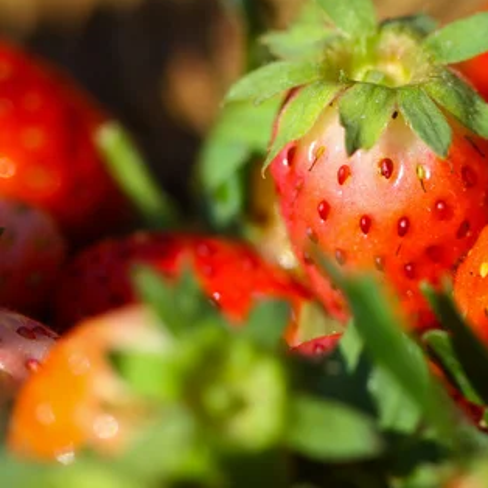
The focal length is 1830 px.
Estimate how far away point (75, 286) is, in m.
0.222
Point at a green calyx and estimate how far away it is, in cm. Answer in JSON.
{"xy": [373, 64], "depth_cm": 20.1}
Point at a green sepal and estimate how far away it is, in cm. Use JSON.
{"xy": [487, 372], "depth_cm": 17.1}
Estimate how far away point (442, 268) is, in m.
0.199
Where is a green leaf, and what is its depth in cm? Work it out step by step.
Position in the image: (395, 350)
Edges: (324, 257), (460, 443)
Size in the image = √((460 - 324)² + (443 - 257)²) = 230 px
Actual size ≈ 2.0 cm
Depth = focal length × actual size / size in the image = 1830 × 2.0 / 230 = 15.9 cm
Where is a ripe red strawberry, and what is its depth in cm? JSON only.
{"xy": [381, 137], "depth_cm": 19.2}
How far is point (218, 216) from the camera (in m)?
0.254
